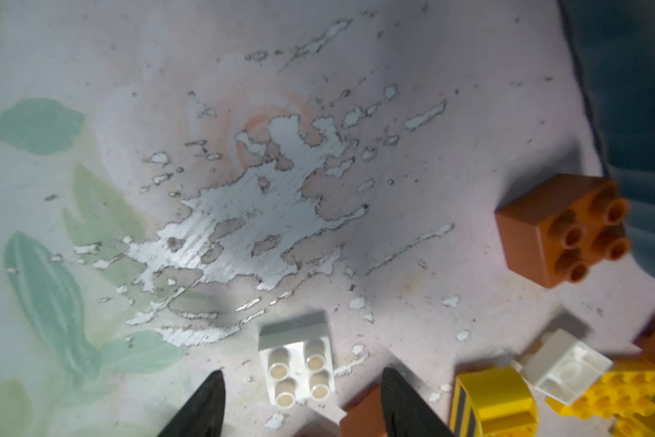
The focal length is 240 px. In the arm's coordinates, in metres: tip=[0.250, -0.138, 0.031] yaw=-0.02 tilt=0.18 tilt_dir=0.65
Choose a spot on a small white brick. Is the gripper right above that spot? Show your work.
Small white brick: at (296, 372)
Going straight down, the gripper lands at: (296, 345)
Error right in the image: about -0.001 m
Error up in the image: about -0.013 m
Image right, in the arm's axes = (cos(yaw), sin(yaw)) = (cos(-0.02), sin(-0.02)) = (1.000, -0.020)
Image up, in the arm's axes = (-sin(yaw), cos(yaw)) = (0.020, 1.000)
Move = error right * image right + error up * image up = -0.001 * (1.000, -0.020) + (-0.013) * (0.020, 1.000) = (-0.001, -0.013) m
New position = tip + move = (0.250, -0.138) + (-0.001, -0.013) = (0.249, -0.151) m
Length of the move = sqrt((-0.001)^2 + (-0.013)^2) = 0.013 m
Lined up (within 0.02 m)? 0.013 < 0.02, so yes
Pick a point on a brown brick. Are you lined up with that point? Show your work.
Brown brick: at (563, 230)
Going straight down, the gripper lands at: (296, 345)
Error right in the image: about 0.095 m
Error up in the image: about 0.051 m
Image right, in the arm's axes = (cos(yaw), sin(yaw)) = (cos(-0.02), sin(-0.02)) = (1.000, -0.020)
Image up, in the arm's axes = (-sin(yaw), cos(yaw)) = (0.020, 1.000)
Move = error right * image right + error up * image up = 0.095 * (1.000, -0.020) + 0.051 * (0.020, 1.000) = (0.096, 0.049) m
New position = tip + move = (0.250, -0.138) + (0.096, 0.049) = (0.346, -0.089) m
Length of the move = sqrt(0.096^2 + 0.049^2) = 0.108 m
Lined up (within 0.02 m)? 0.108 >= 0.02, so no
